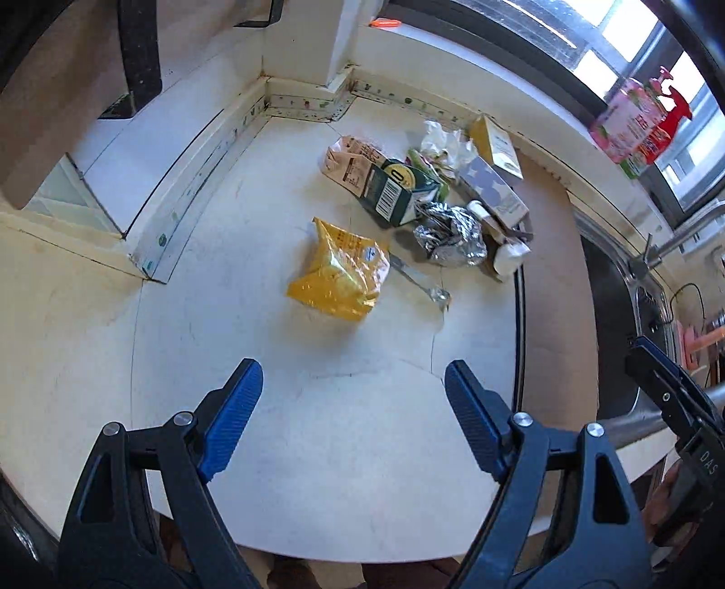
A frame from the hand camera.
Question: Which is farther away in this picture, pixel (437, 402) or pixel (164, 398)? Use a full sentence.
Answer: Of the two, pixel (437, 402) and pixel (164, 398), the farther is pixel (437, 402).

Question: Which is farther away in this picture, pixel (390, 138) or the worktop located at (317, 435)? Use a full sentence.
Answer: Of the two, pixel (390, 138) and the worktop located at (317, 435), the farther is pixel (390, 138).

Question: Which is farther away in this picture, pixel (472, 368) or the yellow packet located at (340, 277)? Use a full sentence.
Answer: Of the two, pixel (472, 368) and the yellow packet located at (340, 277), the farther is pixel (472, 368).

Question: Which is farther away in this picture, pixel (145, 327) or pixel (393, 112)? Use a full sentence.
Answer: Of the two, pixel (145, 327) and pixel (393, 112), the farther is pixel (393, 112).

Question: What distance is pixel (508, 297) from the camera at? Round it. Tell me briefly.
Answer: Along the camera's viewing axis, pixel (508, 297) is 27 centimetres out.

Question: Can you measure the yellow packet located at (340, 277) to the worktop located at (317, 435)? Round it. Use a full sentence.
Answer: The straight-line distance between the yellow packet located at (340, 277) and the worktop located at (317, 435) is 11 centimetres.

